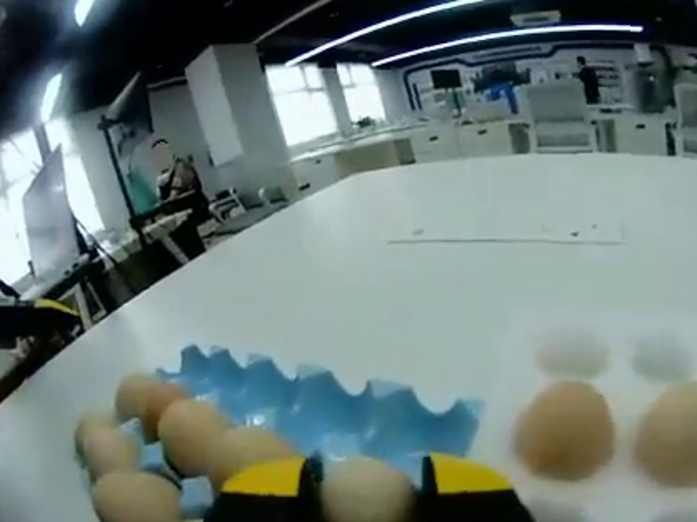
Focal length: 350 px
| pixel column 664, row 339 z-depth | 12.4 centimeters. |
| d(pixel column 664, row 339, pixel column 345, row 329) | 23.7 centimeters. |
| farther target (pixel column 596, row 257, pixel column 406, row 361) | Pixel column 596, row 257. |
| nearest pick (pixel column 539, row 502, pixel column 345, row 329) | Pixel column 539, row 502. |
